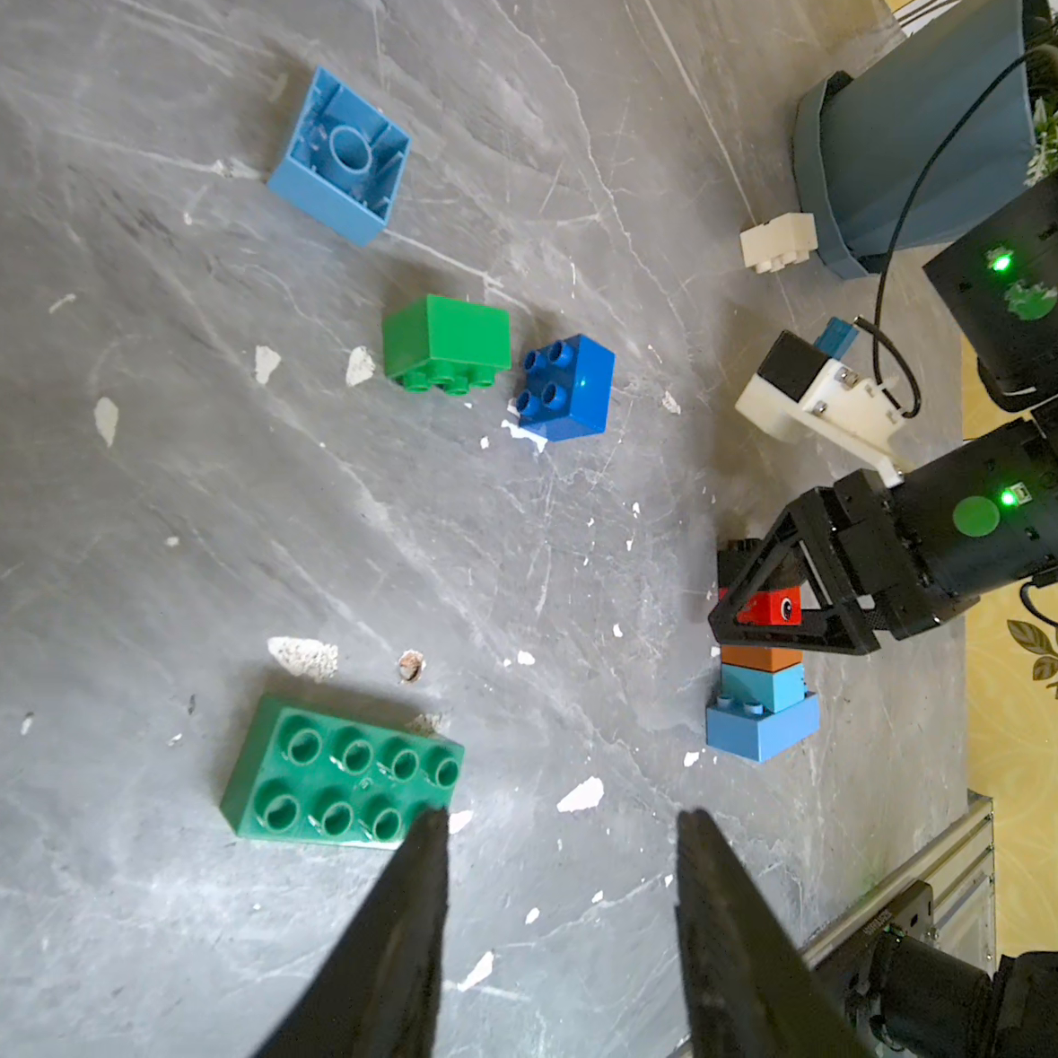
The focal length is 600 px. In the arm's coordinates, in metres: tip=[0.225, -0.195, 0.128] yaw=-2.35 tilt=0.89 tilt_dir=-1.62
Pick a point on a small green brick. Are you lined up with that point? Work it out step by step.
Small green brick: at (331, 779)
Going straight down, the gripper lands at: (314, 717)
Offset right in the image ≈ 0.006 m
Offset up in the image ≈ -0.017 m
Image right, in the arm's axes = (cos(yaw), sin(yaw)) = (cos(-2.35), sin(-2.35)) = (-0.703, -0.711)
Image up, in the arm's axes = (-sin(yaw), cos(yaw)) = (0.711, -0.703)
Move = offset right × image right + offset up × image up = 0.006 × (-0.703, -0.711) + (-0.017) × (0.711, -0.703) = (-0.016, 0.008) m
Target = tip + move = (0.225, -0.195) + (-0.016, 0.008) = (0.209, -0.187) m
Distance to move = √((-0.016)² + 0.008²) = 0.018 m
Lined up (within 0.02 m)? 0.018 < 0.02, so yes
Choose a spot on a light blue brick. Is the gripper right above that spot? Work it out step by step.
Light blue brick: at (756, 734)
Going straight down, the gripper lands at: (314, 717)
Offset right in the image ≈ 0.214 m
Offset up in the image ≈ -0.042 m
Image right, in the arm's axes = (cos(yaw), sin(yaw)) = (cos(-2.35), sin(-2.35)) = (-0.703, -0.711)
Image up, in the arm's axes = (-sin(yaw), cos(yaw)) = (0.711, -0.703)
Move = offset right × image right + offset up × image up = 0.214 × (-0.703, -0.711) + (-0.042) × (0.711, -0.703) = (-0.180, -0.123) m
Target = tip + move = (0.225, -0.195) + (-0.180, -0.123) = (0.045, -0.318) m
Distance to move = √((-0.180)² + (-0.123)²) = 0.218 m
Lined up (within 0.02 m)? 0.218 ≥ 0.02, so no
